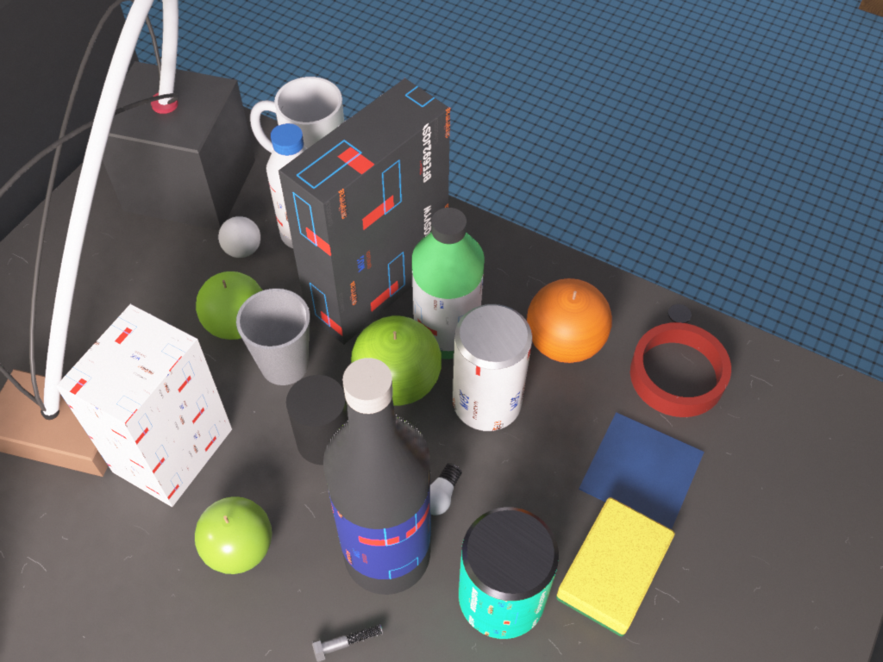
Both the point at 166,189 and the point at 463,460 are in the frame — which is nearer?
the point at 463,460

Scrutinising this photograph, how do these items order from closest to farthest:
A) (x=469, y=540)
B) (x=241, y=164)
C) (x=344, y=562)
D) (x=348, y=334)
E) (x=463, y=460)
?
(x=469, y=540)
(x=344, y=562)
(x=463, y=460)
(x=348, y=334)
(x=241, y=164)

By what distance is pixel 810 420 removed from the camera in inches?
36.11

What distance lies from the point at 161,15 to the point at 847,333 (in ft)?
6.217

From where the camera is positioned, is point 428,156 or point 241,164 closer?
point 428,156

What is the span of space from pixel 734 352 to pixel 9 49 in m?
0.811

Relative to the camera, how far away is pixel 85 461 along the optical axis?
2.807ft

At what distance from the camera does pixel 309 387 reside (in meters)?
0.845

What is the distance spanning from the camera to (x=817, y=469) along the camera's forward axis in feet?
2.918

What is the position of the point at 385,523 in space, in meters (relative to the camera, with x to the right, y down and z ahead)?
(-0.040, 0.138, 0.689)

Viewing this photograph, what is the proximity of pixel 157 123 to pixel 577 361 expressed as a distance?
47.4 centimetres

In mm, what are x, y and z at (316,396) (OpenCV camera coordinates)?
(-109, 57, 840)

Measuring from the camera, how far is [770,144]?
2.339 m

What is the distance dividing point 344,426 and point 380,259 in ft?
0.930

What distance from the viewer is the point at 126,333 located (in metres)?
0.775

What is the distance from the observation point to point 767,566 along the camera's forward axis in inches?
33.01

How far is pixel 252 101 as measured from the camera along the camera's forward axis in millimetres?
2406
